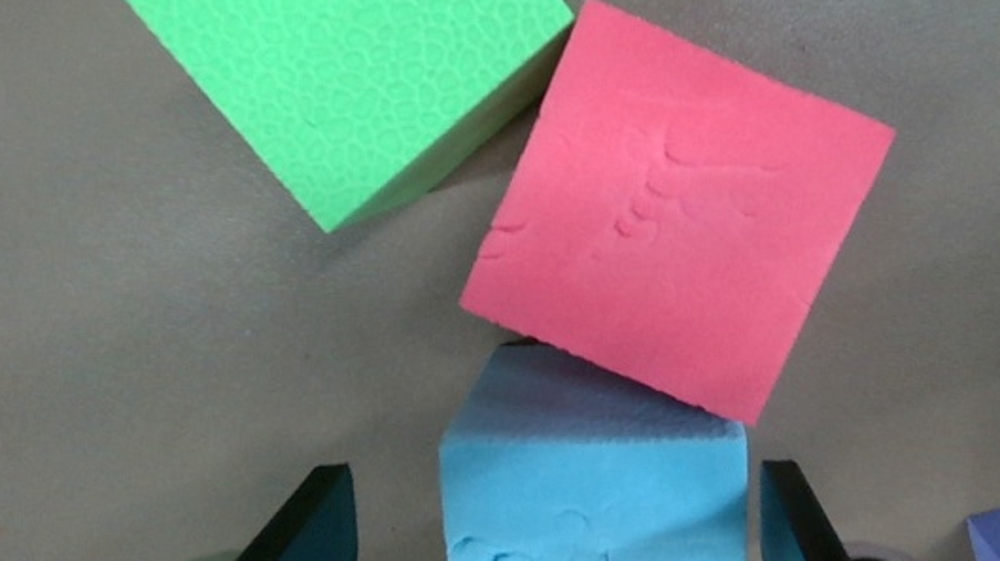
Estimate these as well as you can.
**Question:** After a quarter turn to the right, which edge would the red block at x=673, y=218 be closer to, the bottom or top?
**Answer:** Bottom.

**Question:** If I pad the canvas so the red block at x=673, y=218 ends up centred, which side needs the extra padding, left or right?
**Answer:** Right.

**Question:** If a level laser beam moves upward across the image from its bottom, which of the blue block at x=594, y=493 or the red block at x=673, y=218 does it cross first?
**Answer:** The blue block.

